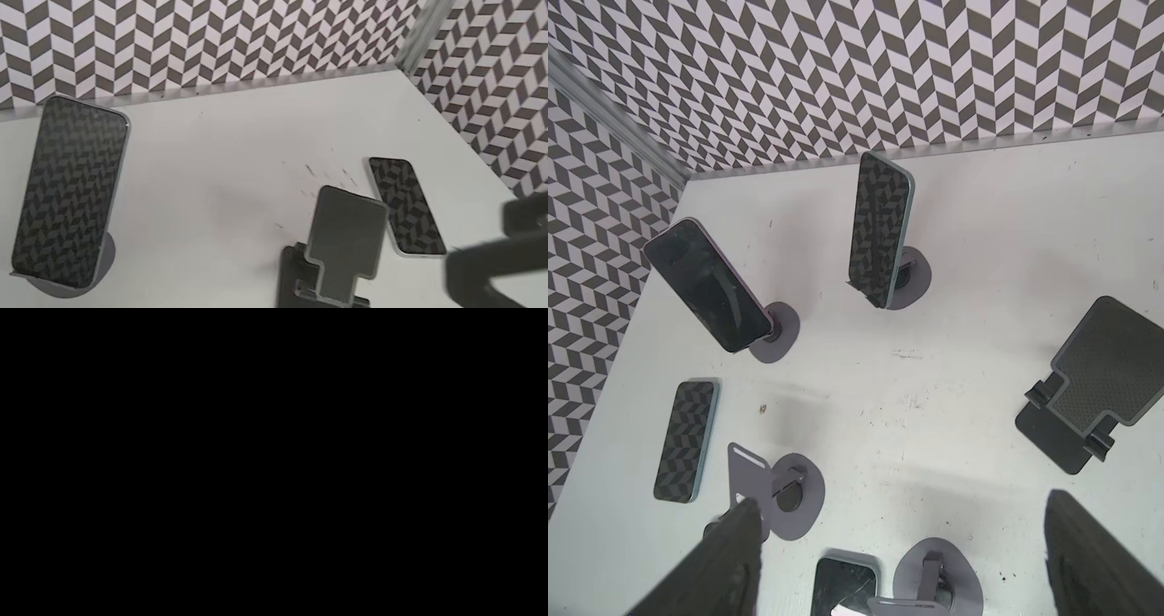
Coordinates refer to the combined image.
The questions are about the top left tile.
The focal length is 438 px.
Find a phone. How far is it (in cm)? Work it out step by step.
Position in the image: (70, 190)
Endpoints: (50, 281), (89, 104)
Apparent size = sqrt((89 - 50)^2 + (281 - 104)^2) = 181 px
True size ≈ 15.2 cm
Distance from the camera = focal length * true size / apparent size = 438 * 15.2 / 181 = 36.8 cm
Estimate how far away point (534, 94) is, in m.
0.680
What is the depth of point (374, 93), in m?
0.753
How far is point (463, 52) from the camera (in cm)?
77.2
